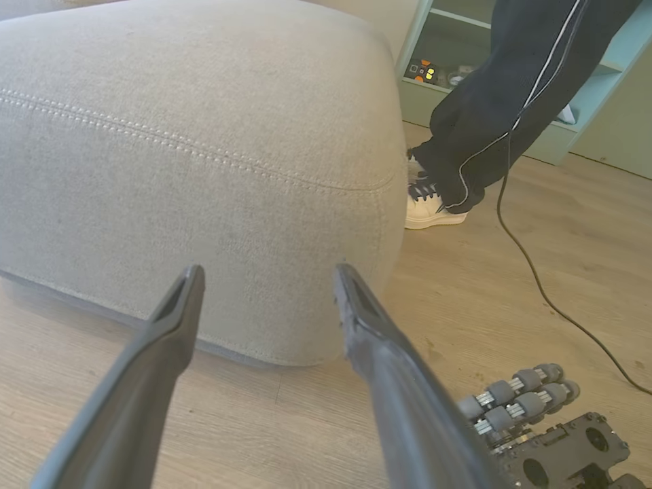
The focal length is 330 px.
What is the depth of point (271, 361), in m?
0.39
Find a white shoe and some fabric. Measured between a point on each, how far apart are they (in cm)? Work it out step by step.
White shoe: at (426, 212), depth ≈ 88.2 cm
Fabric: at (140, 138), depth ≈ 27.6 cm
Gap across the image ≈ 51.1 cm
Depth gap = 88.2 − 27.6 = 60.6 cm
Total distance = √(gap across the image² + depth gap²) = √(51.1² + 60.6²) = 79.3 cm
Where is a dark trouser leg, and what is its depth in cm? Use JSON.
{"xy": [462, 155], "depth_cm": 78.0}
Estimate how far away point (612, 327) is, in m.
0.73
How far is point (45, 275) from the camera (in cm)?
39.1
